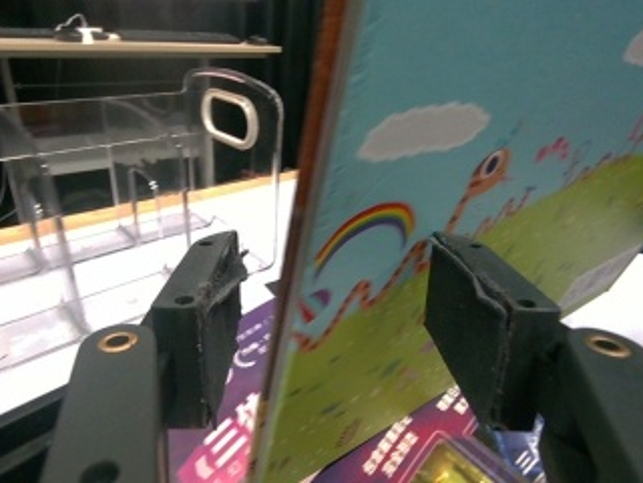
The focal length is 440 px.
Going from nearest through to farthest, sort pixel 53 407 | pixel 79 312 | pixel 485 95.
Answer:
1. pixel 53 407
2. pixel 485 95
3. pixel 79 312

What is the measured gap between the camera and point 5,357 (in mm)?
256

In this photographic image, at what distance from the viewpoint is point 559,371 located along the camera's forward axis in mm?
71

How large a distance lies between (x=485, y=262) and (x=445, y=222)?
25mm

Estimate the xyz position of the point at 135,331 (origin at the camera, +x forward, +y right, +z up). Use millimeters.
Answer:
(70, -31, -15)

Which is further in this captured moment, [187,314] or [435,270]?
[435,270]

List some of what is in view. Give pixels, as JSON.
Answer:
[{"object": "book", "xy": [519, 151]}]

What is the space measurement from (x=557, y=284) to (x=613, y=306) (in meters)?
0.21

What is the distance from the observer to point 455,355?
0.308 feet

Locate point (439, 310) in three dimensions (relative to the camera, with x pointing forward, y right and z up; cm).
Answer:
(10.4, 2.7, -1.6)

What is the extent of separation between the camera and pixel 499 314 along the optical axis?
0.08 m

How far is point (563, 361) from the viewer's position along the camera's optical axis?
2.77 inches

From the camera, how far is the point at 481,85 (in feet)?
0.31

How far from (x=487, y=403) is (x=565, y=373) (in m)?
0.02

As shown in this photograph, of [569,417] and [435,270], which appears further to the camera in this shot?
[435,270]

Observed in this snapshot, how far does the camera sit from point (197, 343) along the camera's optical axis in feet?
0.24

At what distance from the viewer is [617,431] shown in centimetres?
5.4

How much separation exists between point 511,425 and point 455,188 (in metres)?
0.05
